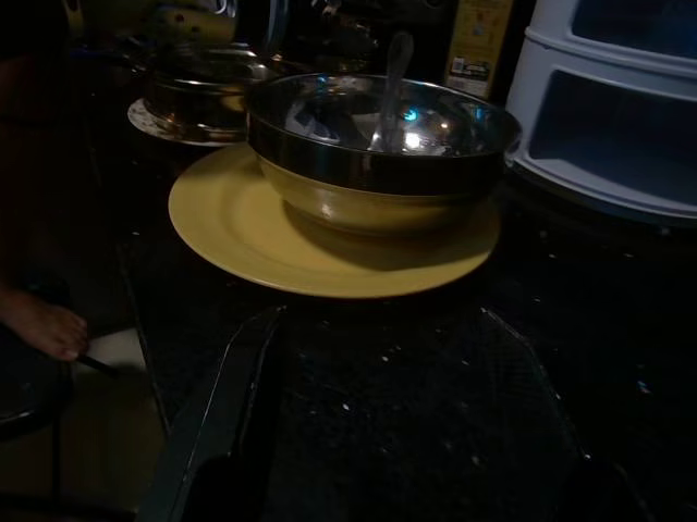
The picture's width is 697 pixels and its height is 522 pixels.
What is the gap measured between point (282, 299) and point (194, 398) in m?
0.162

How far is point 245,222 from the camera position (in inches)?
11.12

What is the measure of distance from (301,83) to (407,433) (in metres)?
0.235

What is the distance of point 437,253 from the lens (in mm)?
258

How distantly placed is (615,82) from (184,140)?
1.110 ft

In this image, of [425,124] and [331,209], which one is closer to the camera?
[331,209]

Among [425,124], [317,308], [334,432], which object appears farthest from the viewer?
[425,124]

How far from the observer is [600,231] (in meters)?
0.338

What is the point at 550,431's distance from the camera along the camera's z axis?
7.5 centimetres

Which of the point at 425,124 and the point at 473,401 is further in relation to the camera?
the point at 425,124

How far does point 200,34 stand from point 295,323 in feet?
0.756

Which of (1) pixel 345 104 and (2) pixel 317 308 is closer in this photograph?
(2) pixel 317 308

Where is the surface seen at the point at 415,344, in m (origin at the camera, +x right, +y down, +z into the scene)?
(0.033, 0.046, 0.219)

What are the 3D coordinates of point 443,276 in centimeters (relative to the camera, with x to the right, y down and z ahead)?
(5.1, 1.4, 23.7)

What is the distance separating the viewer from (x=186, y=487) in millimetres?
60

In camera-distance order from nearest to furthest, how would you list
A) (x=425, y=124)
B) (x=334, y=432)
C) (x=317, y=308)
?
1. (x=334, y=432)
2. (x=317, y=308)
3. (x=425, y=124)

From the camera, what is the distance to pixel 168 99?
389 mm

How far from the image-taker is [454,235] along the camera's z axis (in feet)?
0.900

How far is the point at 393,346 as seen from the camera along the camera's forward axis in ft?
0.711

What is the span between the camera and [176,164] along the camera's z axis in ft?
1.176

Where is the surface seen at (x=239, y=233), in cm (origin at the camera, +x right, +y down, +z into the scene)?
(-6.6, -1.1, 27.1)

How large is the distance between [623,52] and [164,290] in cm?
34.4

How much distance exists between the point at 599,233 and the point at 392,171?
0.213 meters
